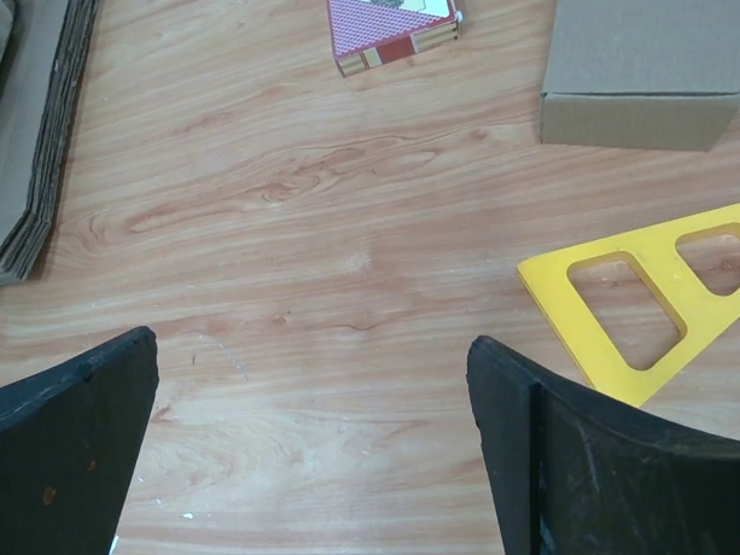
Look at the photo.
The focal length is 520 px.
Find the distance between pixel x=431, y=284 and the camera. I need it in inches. about 13.0 in
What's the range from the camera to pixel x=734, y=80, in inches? about 10.3 in
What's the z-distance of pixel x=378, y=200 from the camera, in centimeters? about 35.7 cm
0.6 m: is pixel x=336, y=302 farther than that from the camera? no
